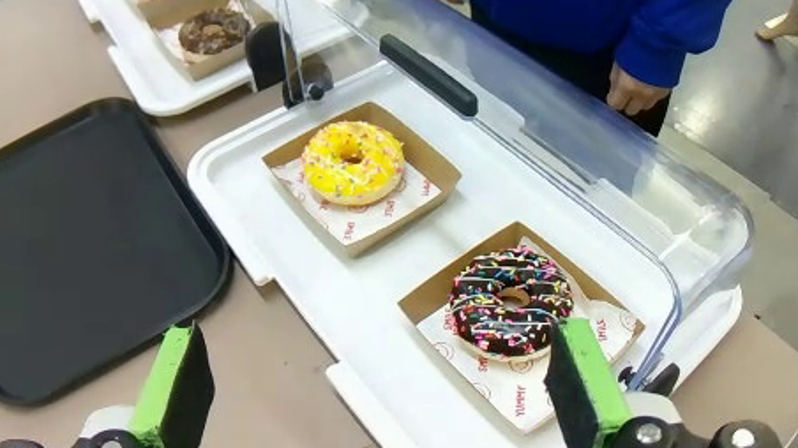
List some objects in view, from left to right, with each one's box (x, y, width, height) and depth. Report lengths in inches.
1. brown chocolate donut: [178, 9, 73, 46], 30.0 in
2. yellow donut: [302, 122, 102, 84], 23.2 in
3. cardboard box: [399, 222, 228, 103], 19.2 in
4. chocolate sprinkle donut: [450, 247, 124, 111], 18.1 in

